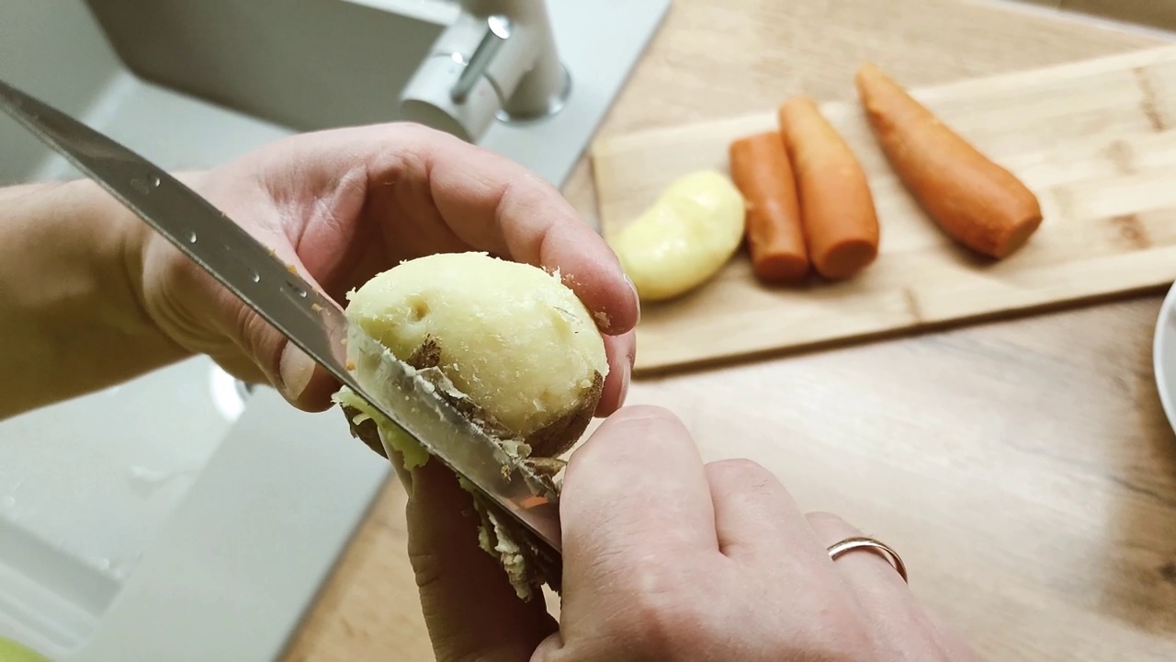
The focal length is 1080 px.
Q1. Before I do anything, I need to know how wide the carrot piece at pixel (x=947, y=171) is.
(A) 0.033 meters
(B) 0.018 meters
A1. (A) 0.033 meters

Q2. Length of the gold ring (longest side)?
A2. 0.021 meters.

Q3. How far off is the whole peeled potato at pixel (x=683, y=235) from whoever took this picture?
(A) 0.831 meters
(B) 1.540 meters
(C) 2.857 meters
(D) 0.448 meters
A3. (D) 0.448 meters

